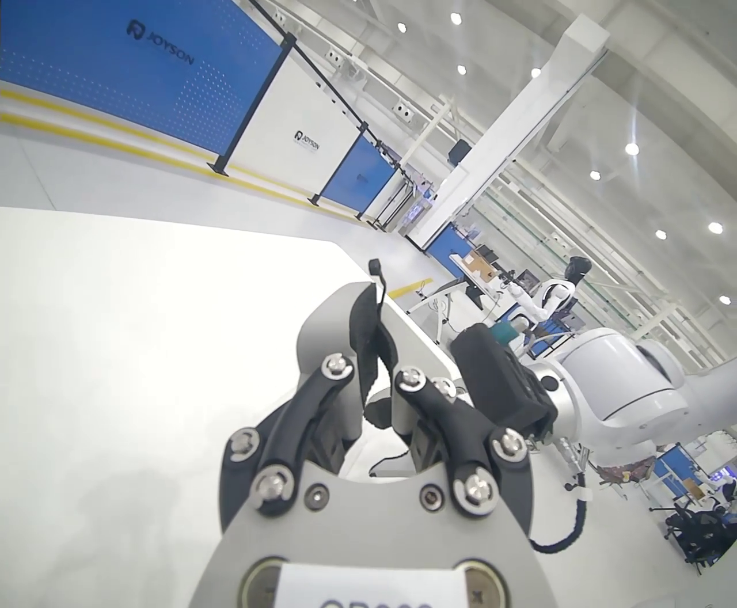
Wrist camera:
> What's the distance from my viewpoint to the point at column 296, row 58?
Around 203.4 cm
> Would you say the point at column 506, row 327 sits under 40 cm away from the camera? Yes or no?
Yes
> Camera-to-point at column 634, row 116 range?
Around 312.2 cm
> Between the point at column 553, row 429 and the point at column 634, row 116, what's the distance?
Around 491.1 cm
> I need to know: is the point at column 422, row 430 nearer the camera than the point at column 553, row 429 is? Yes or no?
Yes
